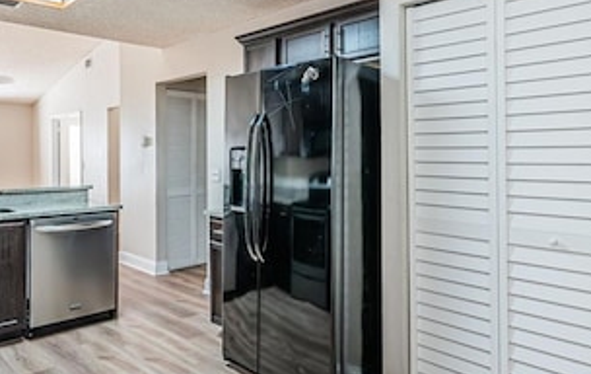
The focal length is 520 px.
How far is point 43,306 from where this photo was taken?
3.68 m

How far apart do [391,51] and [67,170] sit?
7.39 metres

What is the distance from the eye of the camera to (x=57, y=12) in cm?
396

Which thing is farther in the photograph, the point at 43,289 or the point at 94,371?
the point at 43,289

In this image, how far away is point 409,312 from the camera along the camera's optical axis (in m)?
2.65

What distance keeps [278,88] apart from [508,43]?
1153 millimetres

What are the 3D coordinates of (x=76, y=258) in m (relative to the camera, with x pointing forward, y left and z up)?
(3.84, 1.61, -0.53)

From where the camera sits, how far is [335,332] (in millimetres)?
2593

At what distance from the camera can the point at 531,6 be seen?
7.21 ft

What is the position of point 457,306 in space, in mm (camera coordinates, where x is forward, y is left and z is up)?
(2454, -767, -570)

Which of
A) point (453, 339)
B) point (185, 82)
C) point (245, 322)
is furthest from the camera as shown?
point (185, 82)

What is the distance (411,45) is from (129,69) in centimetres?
449

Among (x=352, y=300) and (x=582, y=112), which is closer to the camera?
(x=582, y=112)

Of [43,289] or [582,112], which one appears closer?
[582,112]

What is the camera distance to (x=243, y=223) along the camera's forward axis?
120 inches

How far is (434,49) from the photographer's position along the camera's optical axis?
2540 mm

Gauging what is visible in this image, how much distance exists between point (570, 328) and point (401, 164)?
3.49 feet

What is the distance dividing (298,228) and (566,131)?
1314mm

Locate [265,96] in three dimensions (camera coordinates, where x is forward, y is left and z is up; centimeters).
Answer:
(294, 17, 50)

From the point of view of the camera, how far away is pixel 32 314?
11.9ft

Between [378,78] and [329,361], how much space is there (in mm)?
1489

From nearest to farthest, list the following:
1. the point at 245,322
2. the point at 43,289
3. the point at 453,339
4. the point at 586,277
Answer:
1. the point at 586,277
2. the point at 453,339
3. the point at 245,322
4. the point at 43,289

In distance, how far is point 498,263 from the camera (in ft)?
7.55
